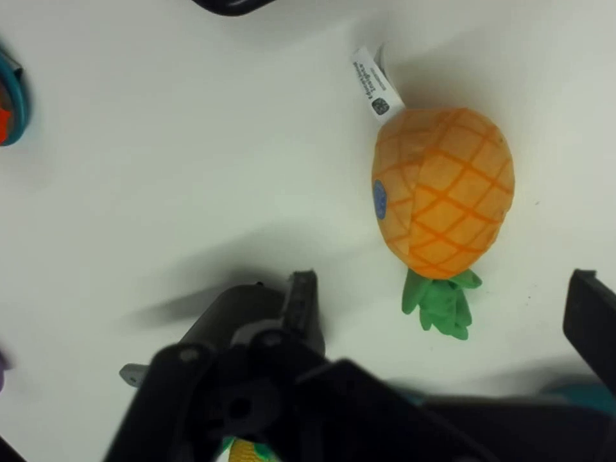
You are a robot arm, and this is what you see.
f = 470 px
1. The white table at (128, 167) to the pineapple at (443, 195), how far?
Close to 27.5 cm.
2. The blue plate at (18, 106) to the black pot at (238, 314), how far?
Close to 24.0 cm.
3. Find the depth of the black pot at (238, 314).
I'd say 35.3 cm.
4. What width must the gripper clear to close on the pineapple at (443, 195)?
Around 7.6 cm across.
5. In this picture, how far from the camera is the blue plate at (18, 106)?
Estimated at 37.1 cm.
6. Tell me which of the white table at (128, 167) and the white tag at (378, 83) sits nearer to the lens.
The white tag, it seems.
